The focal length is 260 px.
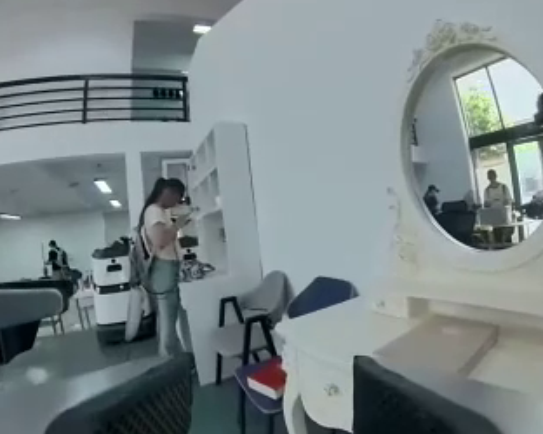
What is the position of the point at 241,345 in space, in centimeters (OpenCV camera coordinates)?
(-17.8, 76.0, 144.3)

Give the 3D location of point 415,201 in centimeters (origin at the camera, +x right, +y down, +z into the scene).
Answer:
(47.3, -5.4, 80.6)

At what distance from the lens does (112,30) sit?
3.561 meters

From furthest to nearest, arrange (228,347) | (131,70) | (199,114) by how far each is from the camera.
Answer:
(131,70) → (199,114) → (228,347)

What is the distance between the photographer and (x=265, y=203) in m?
1.841

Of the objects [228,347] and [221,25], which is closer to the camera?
[228,347]

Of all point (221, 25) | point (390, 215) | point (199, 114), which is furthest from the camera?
point (199, 114)

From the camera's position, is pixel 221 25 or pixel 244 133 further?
pixel 221 25

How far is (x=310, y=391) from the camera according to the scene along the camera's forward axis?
0.681 metres

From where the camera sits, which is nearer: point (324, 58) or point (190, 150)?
point (324, 58)

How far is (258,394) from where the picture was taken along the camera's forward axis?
3.166 feet

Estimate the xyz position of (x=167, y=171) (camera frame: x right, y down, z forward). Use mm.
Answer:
(-1130, -500, 2738)

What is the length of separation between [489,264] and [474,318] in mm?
157

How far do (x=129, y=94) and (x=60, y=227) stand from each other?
347.4 centimetres

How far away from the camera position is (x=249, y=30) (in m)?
1.862

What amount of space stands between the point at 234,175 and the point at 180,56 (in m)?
3.762

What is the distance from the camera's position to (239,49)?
6.734 feet

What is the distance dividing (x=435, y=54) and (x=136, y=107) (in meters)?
4.130

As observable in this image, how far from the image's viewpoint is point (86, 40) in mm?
3342

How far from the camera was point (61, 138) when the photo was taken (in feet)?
9.936

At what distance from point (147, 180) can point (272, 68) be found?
9.536 ft

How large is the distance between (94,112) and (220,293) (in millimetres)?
3425

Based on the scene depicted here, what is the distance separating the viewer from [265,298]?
5.459 feet
